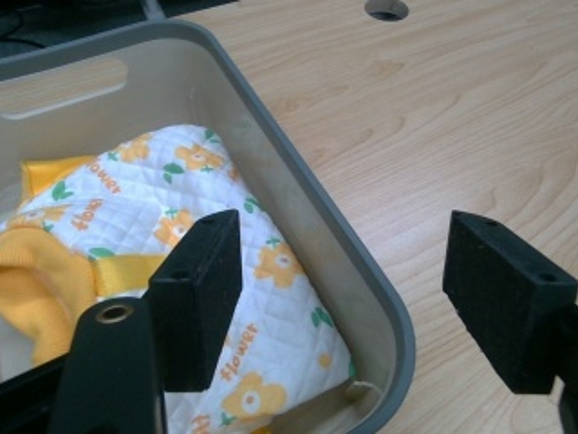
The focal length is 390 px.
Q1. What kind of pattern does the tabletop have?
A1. Wood grain

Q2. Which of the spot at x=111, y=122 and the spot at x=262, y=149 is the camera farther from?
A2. spot at x=111, y=122

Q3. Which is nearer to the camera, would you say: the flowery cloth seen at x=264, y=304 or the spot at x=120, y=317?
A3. spot at x=120, y=317

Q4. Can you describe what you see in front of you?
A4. A grey plastic bin with a darker rim sits on a light wooden table. Inside it is a white quilted cloth printed with orange flowers, along with some orange-yellow fabric. My black gripper fingers are in view, and there is a round hole in the table near the top.

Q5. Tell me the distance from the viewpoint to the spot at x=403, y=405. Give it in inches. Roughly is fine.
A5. 8

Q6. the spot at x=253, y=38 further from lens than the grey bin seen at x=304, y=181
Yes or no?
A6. yes

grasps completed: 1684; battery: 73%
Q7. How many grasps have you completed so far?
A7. 1684 grasps

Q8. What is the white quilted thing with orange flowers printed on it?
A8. It looks like a padded fabric item with orange-yellow trim.

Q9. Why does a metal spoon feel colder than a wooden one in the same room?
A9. Metal conducts heat away from your hand faster than wood does, so it feels colder even at the same temperature.

